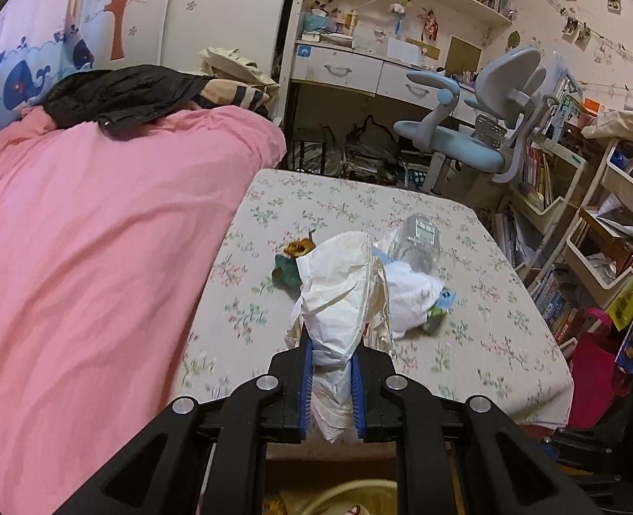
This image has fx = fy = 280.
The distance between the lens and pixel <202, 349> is 9 inches.
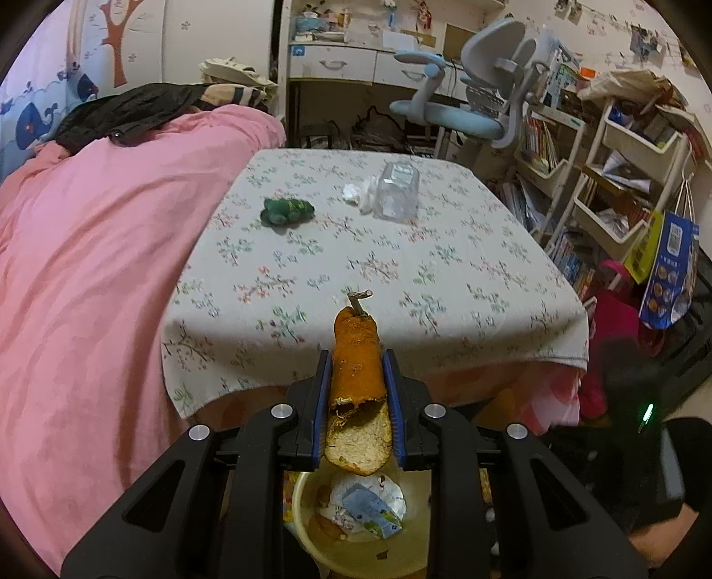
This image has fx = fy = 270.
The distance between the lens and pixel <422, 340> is 9 inches.
